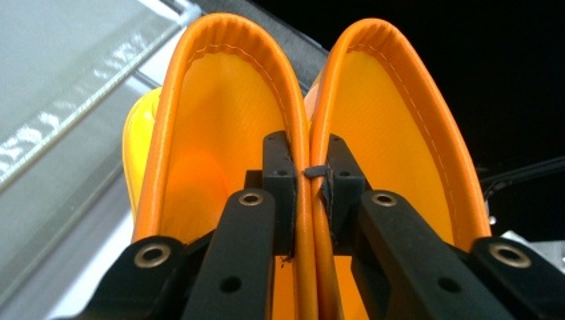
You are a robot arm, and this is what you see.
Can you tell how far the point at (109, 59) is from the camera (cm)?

44.8 centimeters or so.

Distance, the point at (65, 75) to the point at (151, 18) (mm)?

Roughly 176 millimeters.

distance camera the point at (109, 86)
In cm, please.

The depth is 43.4 centimeters.

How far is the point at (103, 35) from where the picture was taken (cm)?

45.7 centimeters or so.

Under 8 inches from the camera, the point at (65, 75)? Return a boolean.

false

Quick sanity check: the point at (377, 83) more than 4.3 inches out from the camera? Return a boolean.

true

